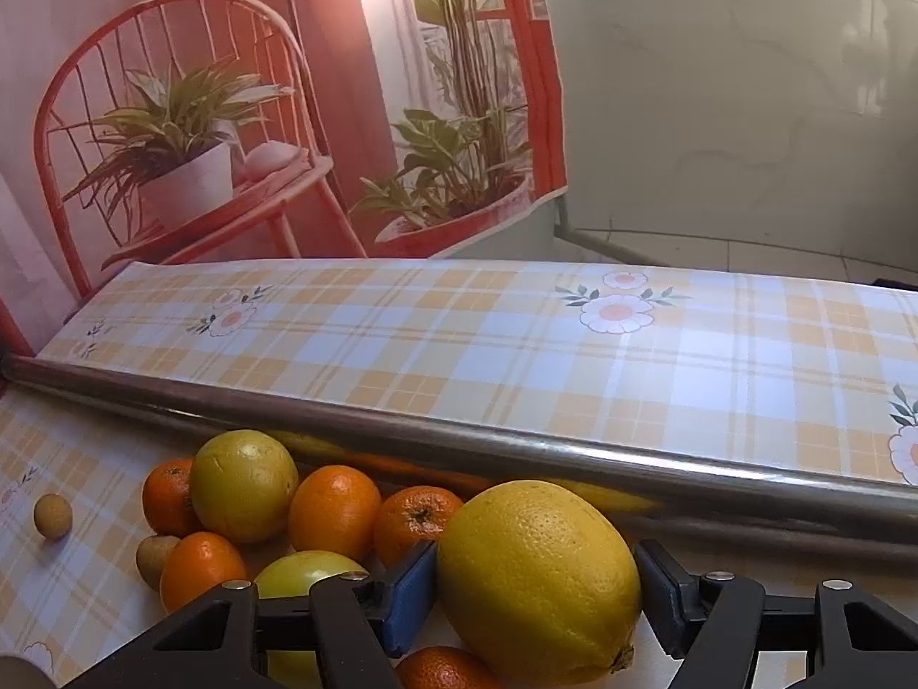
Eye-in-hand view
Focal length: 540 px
**Question:** Let's figure out how wide the big yellow lemon at pixel (541, 581) is.
1) 0.047 metres
2) 0.117 metres
3) 0.184 metres
4) 0.074 metres
**Answer:** 1

**Question:** Give me the range from the camera to the big yellow lemon at pixel (541, 581).
1) 0.064 metres
2) 0.194 metres
3) 0.112 metres
4) 0.338 metres
**Answer:** 3

